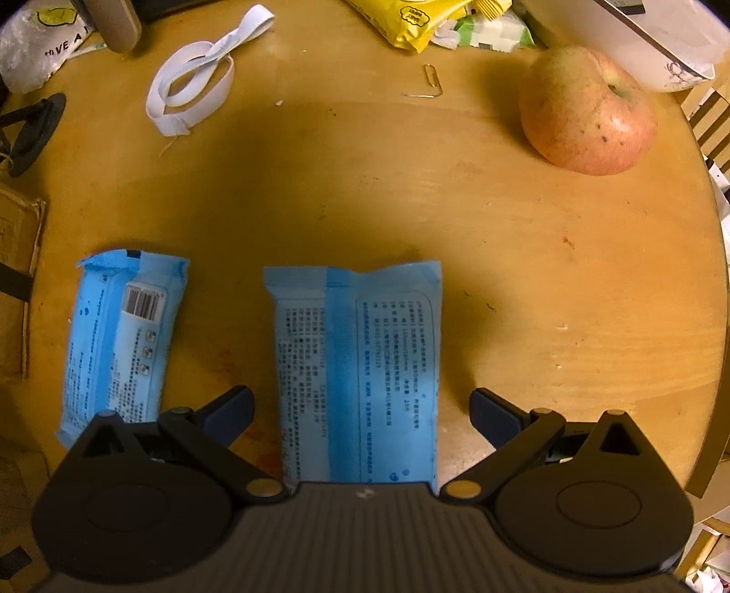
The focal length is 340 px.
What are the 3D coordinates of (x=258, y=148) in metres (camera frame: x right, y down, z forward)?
(-0.056, -0.087, 0.163)

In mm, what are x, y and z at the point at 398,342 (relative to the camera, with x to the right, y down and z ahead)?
(14, 13, 133)

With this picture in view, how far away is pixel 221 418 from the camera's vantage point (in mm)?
100

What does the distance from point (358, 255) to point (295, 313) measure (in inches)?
1.70

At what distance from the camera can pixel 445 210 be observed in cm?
16.0

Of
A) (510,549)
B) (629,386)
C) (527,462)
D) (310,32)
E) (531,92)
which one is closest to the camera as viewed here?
(510,549)

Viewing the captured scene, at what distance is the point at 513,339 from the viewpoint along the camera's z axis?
15.4 cm

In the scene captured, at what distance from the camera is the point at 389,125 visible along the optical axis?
0.541 ft

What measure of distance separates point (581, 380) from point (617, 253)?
8.0 cm

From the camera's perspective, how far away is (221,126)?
0.165 metres

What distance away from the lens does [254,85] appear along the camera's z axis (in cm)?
16.8

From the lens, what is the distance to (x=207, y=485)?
0.055 metres

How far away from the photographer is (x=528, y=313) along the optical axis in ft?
0.510

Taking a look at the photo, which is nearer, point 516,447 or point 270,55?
point 516,447

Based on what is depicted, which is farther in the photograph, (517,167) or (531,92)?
(517,167)

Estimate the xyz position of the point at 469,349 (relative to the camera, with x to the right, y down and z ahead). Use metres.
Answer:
(0.050, 0.019, 0.153)

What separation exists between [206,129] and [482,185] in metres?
0.160

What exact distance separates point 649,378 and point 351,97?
0.815 ft

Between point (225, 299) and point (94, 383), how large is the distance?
8.9 cm

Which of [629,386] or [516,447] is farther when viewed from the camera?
[629,386]

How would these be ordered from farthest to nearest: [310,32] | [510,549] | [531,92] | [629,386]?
[310,32] > [629,386] > [531,92] > [510,549]

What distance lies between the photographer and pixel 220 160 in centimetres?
16.3

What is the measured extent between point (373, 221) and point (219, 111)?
0.120m
